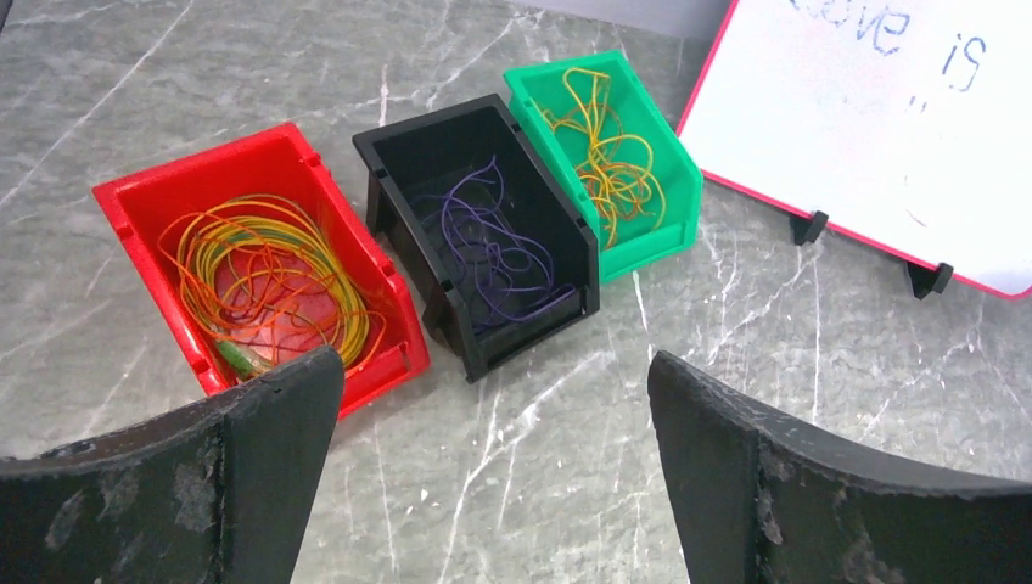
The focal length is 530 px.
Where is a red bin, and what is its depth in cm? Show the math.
Location: (128, 201)
Endpoints: (170, 329), (360, 222)
Size in pixels = √((360 − 170)² + (329 − 222)²) = 218 px
Actual size ≈ 11.9 cm
Depth = focal length × actual size ÷ size in pixels = 530 × 11.9 ÷ 218 = 28.9 cm
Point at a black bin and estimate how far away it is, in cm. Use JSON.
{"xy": [414, 134], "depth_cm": 37.4}
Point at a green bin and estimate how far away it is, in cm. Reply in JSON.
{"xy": [672, 177], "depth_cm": 44.8}
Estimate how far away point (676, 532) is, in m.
0.393
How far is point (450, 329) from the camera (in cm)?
37.5
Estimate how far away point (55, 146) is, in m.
0.369
